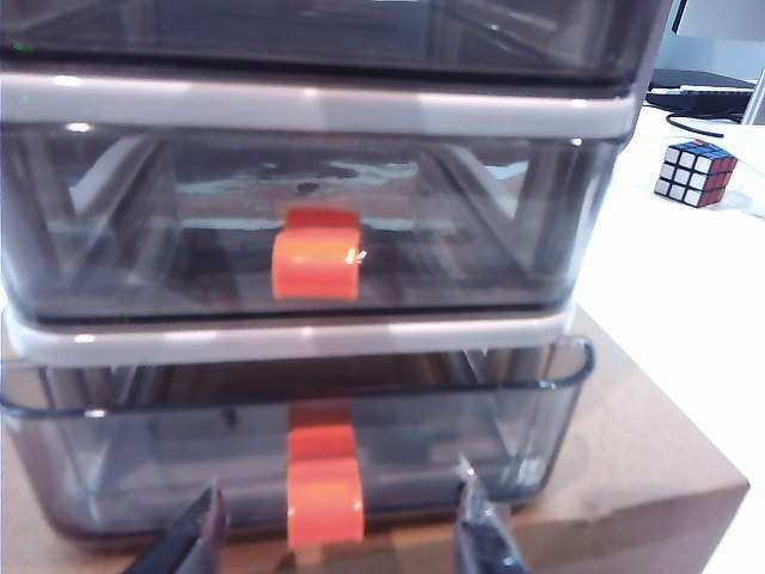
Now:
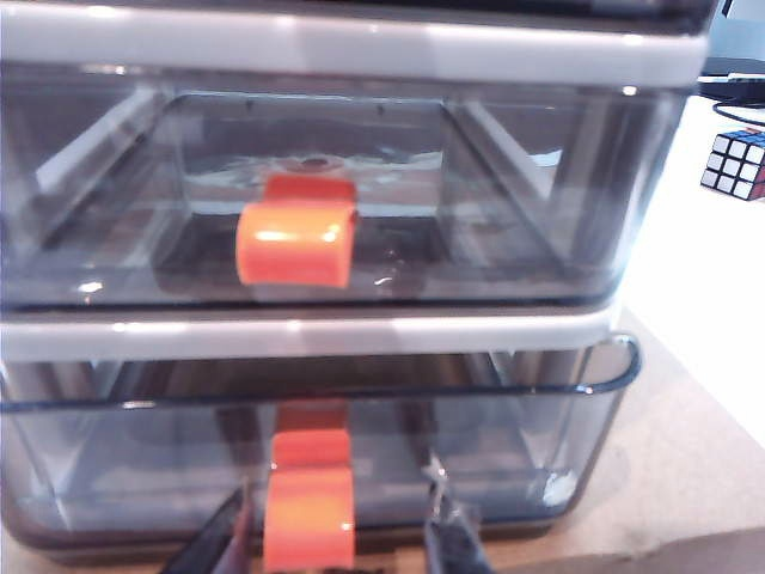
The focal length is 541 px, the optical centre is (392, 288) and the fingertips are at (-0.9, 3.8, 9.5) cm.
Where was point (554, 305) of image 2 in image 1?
[519, 310]
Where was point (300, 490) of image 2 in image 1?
[315, 478]
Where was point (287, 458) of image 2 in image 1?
[302, 451]
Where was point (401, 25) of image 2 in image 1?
[398, 95]
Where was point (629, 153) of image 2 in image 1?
[576, 188]
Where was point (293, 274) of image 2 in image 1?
[317, 289]
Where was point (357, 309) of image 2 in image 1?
[360, 316]
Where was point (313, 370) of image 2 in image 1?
[305, 371]
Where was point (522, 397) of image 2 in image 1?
[497, 393]
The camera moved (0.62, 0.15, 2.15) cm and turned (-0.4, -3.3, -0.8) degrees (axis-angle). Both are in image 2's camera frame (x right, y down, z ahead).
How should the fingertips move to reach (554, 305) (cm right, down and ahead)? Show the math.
Same point in image 1: (519, 310)
Lens distortion: small
With the camera's turn undone = (519, 310) rotated by (0.4, 3.3, 0.8) degrees = (552, 309)
Disparity in y = 309 − 305 = 4 px, too small to triangulate
Depth by eye ≈ 11.2 cm
Right of the camera = (x − centre x) × depth ÷ focal length = (554 − 392) × 11.2 ÷ 541 = 3.4 cm
Down from the camera = (y − centre y) × depth ÷ focal length = (305 − 288) × 11.2 ÷ 541 = 0.4 cm
From the fingertips = (right, down, depth) − fingertips = (3.4, 0.4, 11.2) − (-0.9, 3.8, 9.5) = (4.3, -3.4, 1.7) cm
Between the fingers? no
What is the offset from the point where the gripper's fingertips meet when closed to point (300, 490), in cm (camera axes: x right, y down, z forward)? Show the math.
Same point in image 1: (315, 478)
Lens distortion: small
With the camera's turn undone = (315, 478) rotated by (0.4, 3.3, 0.8) degrees = (344, 472)
Disparity in x = 344 − 300 = 44 px
Pixels from centre = 344 − 392 = -48 px
Depth = (focal length × move right − pixels from centre × move ahead) ÷ disparity = (541 × 0.62 − (-48) × 2.15) ÷ 44 = (335.42 − (-103.2)) ÷ 44 = 438.62 ÷ 44 = 10.0 cm
Right of the camera = (x − centre x) × depth ÷ focal length = (300 − 392) × 10.0 ÷ 541 = -1.7 cm
Down from the camera = (y − centre y) × depth ÷ focal length = (490 − 288) × 10.0 ÷ 541 = 3.7 cm
From the fingertips = (right, down, depth) − fingertips = (-1.7, 3.7, 10.0) − (-0.9, 3.8, 9.5) = (-0.8, -0.1, 0.5) cm
Between the fingers? yes
